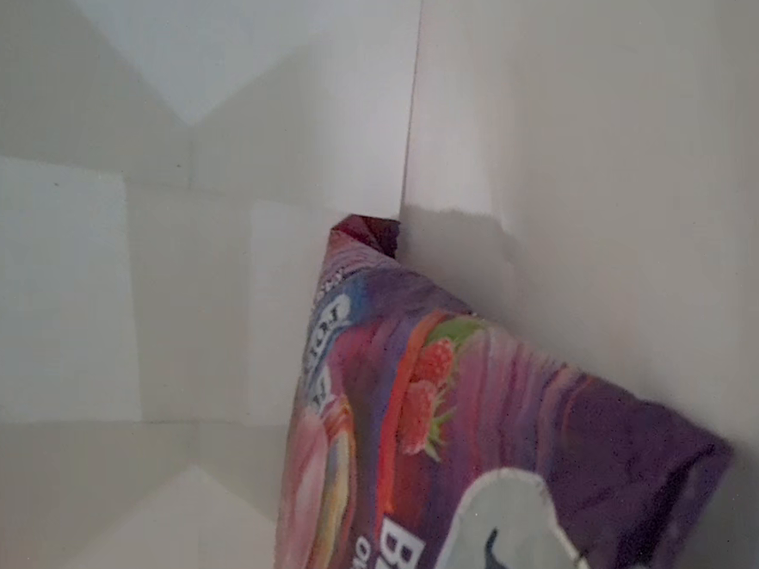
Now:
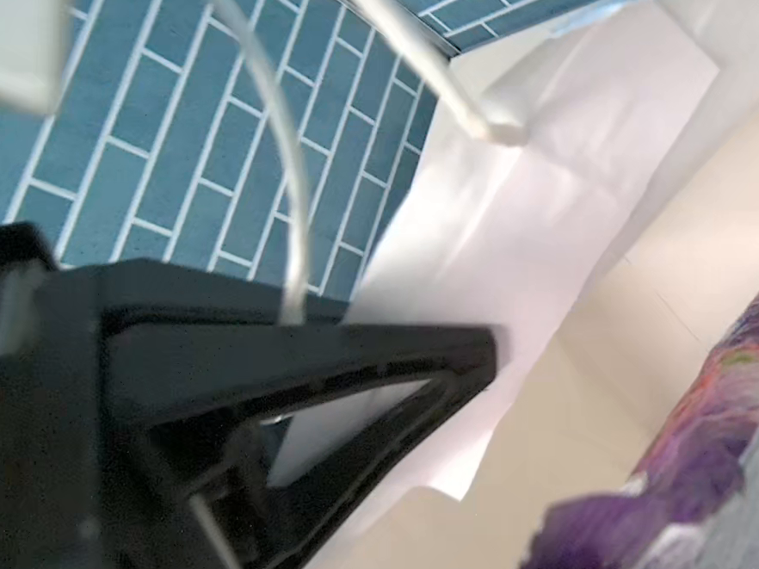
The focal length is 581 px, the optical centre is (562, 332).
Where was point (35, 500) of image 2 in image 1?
moved
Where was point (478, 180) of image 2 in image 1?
moved
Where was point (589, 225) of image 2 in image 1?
moved
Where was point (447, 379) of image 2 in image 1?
moved
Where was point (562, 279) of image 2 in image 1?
moved
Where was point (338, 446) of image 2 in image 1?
out of view
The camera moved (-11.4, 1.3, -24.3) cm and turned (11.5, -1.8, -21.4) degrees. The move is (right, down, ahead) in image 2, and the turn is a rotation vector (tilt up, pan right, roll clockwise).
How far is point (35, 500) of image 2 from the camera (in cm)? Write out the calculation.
Same point in image 1: it moved, so can't triangulate
Depth ~ 8.1 cm
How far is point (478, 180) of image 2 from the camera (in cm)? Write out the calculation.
Same point in image 1: it moved, so can't triangulate
Depth ~ 12.1 cm
